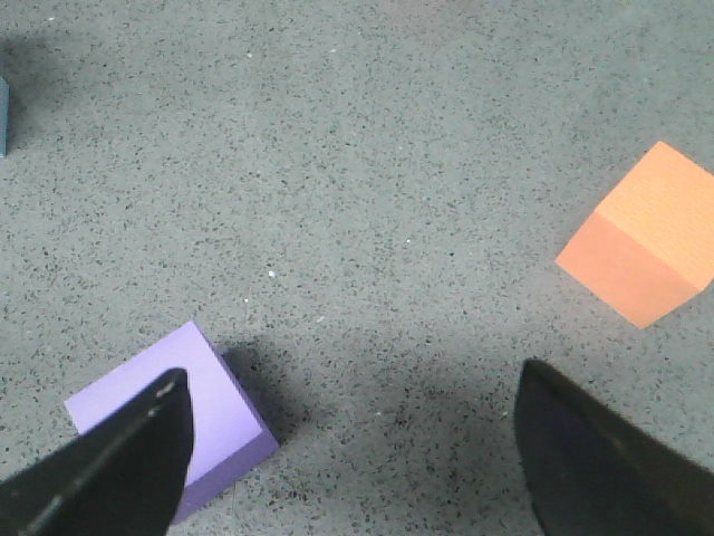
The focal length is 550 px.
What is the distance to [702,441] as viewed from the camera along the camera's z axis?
0.284 metres

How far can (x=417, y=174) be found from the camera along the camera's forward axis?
350 millimetres

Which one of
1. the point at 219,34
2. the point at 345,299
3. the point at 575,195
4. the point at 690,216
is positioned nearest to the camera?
the point at 690,216

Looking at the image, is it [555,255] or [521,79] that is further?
[521,79]

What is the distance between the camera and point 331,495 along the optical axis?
0.894ft

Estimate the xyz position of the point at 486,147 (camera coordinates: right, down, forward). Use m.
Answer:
(0.087, -0.070, 0.359)

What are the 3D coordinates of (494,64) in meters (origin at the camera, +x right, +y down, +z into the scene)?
(0.099, -0.134, 0.389)

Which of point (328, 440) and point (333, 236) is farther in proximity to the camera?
point (333, 236)

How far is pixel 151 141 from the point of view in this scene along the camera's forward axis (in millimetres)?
358

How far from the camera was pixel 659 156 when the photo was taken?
28.3 cm

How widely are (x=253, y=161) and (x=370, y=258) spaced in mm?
101

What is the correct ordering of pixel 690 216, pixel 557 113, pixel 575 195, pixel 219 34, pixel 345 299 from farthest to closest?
pixel 219 34, pixel 557 113, pixel 575 195, pixel 345 299, pixel 690 216

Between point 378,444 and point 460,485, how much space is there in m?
0.044

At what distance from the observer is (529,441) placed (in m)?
0.103

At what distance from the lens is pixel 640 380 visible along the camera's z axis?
297 mm

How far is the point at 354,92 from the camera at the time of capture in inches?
14.86

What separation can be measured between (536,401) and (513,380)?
0.683 ft

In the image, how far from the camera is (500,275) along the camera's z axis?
322mm

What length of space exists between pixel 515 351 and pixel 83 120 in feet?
1.013

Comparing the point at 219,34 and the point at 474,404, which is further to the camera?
the point at 219,34

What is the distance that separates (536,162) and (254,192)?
0.181 meters

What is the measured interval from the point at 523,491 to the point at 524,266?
12.3 centimetres

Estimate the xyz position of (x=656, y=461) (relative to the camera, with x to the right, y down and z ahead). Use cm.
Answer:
(4.1, 2.8, 7.4)
